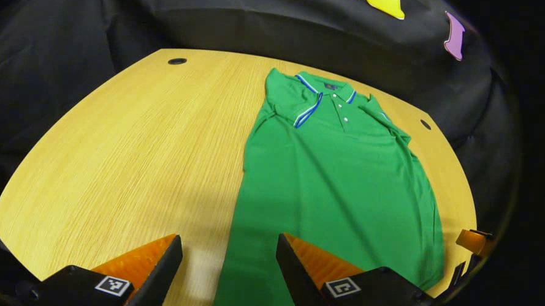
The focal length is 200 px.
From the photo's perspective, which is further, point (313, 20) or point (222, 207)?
point (313, 20)

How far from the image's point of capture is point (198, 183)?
204 millimetres

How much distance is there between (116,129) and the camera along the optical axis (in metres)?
0.225

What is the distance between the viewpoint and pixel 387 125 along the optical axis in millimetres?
381

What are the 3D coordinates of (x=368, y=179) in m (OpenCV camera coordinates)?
(0.144, 0.041, 0.264)

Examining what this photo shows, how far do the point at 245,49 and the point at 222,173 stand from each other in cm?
52.1

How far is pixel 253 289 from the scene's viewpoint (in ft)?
0.447

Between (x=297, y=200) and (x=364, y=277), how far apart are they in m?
0.145

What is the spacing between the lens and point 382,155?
310 millimetres

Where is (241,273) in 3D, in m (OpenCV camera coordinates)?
(-0.023, 0.125, 0.145)

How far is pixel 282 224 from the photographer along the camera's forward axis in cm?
19.0

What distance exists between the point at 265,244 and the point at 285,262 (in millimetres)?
59

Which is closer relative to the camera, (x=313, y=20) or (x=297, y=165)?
(x=297, y=165)

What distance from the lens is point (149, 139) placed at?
228 mm

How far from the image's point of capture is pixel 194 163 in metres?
0.221

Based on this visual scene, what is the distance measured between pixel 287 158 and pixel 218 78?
0.877 feet
